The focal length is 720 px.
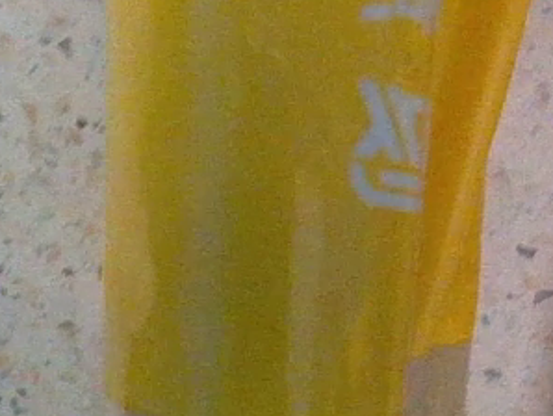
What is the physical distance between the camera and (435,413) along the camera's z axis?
0.363 feet

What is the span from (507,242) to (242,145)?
0.072 metres

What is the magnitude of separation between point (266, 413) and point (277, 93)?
24 millimetres

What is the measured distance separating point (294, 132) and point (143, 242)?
14 millimetres

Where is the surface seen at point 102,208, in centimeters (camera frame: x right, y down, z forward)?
(-2.5, 0.0, 10.2)

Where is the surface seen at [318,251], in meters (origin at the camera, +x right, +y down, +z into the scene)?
(0.003, 0.003, 0.054)

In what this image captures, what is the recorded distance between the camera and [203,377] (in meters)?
0.053

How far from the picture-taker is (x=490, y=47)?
0.102 metres

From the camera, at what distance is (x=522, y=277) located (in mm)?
114

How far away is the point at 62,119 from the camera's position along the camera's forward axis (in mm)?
101

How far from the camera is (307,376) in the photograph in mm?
54

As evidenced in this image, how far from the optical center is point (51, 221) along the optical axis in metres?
0.101

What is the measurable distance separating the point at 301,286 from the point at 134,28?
0.024 meters

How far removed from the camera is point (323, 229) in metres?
0.054

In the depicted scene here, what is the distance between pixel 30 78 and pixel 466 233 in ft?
0.217

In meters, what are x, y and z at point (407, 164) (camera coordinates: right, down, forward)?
(0.010, -0.003, 0.058)

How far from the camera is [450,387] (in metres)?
0.112
